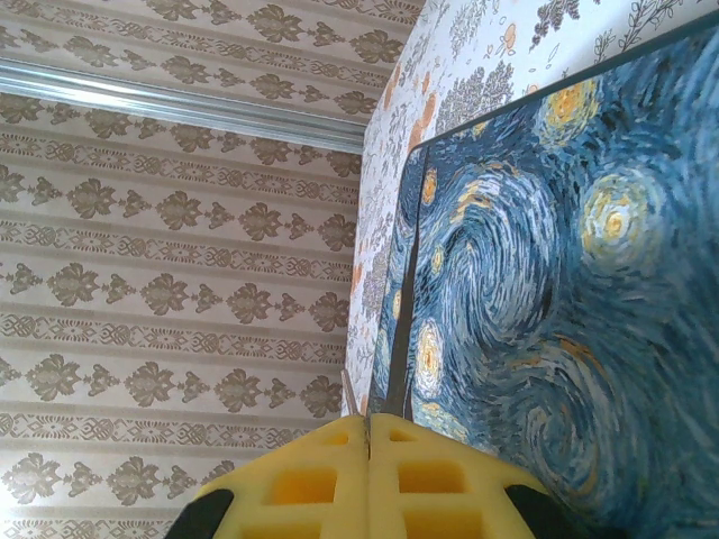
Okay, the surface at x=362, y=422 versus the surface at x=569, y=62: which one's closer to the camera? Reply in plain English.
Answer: Of the surface at x=362, y=422 and the surface at x=569, y=62, nearest the camera position is the surface at x=362, y=422.
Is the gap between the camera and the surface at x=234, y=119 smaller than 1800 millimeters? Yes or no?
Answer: Yes
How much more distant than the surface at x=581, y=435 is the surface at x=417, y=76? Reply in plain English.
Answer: The surface at x=417, y=76 is more remote from the camera than the surface at x=581, y=435 by 384 millimeters.
